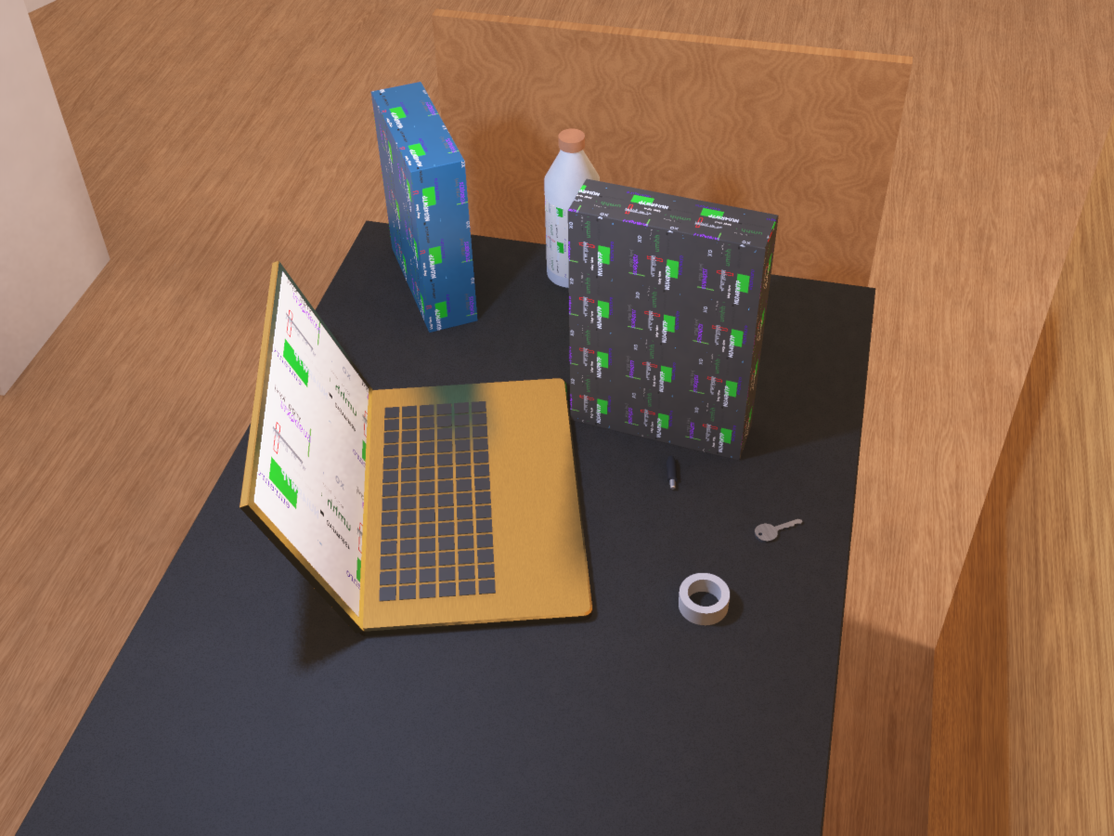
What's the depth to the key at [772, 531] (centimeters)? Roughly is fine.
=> 128
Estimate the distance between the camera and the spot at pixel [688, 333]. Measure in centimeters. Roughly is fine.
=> 125
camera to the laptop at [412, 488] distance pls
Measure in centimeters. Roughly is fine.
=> 131
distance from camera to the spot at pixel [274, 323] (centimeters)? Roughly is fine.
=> 122
